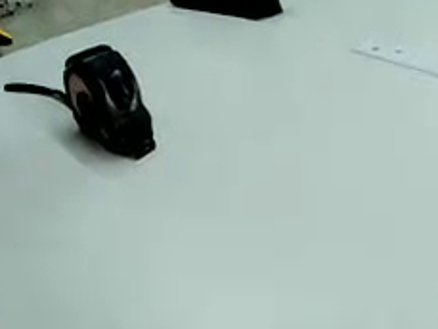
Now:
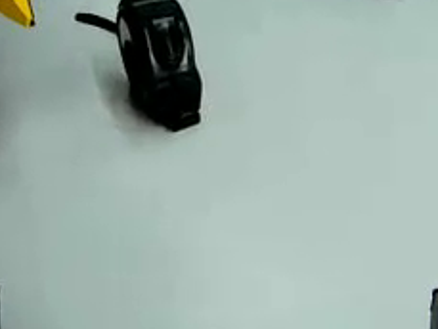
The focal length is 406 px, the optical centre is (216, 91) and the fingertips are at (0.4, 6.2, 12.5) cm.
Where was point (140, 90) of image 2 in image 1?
[98, 131]
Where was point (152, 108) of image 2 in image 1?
[113, 143]
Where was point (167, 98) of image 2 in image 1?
[126, 132]
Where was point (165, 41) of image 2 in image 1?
[119, 84]
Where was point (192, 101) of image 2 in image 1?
[147, 131]
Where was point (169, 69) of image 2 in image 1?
[124, 108]
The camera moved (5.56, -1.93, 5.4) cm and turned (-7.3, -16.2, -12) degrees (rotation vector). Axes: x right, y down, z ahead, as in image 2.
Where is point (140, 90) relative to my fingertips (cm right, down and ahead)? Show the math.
In image 1: (98, 131)
Lens distortion: small
With the camera's turn undone = (98, 131) rotated by (7.3, 16.2, 12) degrees = (215, 66)
Parallax in x = 215 − 140 = 75 px
Pixels from centre = 215 − 216 = -1 px
Depth = (focal length × move right − pixels from centre × move ahead) / parallax = (406 × 5.56 − (-1) × 5.4) / 75 = (2257.36 − (-5.4)) / 75 = 2262.76 / 75 = 30.2 cm
Right of the camera = (x − centre x) × depth / focal length = (140 − 216) × 30.2 / 406 = -5.7 cm
Down from the camera = (y − centre y) × depth / focal length = (90 − 91) × 30.2 / 406 = -0.1 cm
From the fingertips = (right, down, depth) − fingertips = (-5.7, -0.1, 30.2) − (0.4, 6.2, 12.5) = (-6.1, -6.3, 17.7) cm
Between the fingers? no
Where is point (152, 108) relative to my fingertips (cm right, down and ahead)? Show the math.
In image 1: (113, 143)
Lens distortion: small
With the camera's turn undone = (113, 143) rotated by (7.3, 16.2, 12) degrees = (227, 80)
Parallax in x = 227 − 152 = 75 px
Pixels from centre = 227 − 216 = 11 px
Depth = (focal length × move right − pixels from centre × move ahead) / parallax = (406 × 5.56 − 11 × 5.4) / 75 = (2257.36 − 59.4) / 75 = 2197.96 / 75 = 29.3 cm
Right of the camera = (x − centre x) × depth / focal length = (152 − 216) × 29.3 / 406 = -4.6 cm
Down from the camera = (y − centre y) × depth / focal length = (108 − 91) × 29.3 / 406 = 1.2 cm
From the fingertips = (right, down, depth) − fingertips = (-4.6, 1.2, 29.3) − (0.4, 6.2, 12.5) = (-5.0, -5.0, 16.8) cm
Between the fingers? no
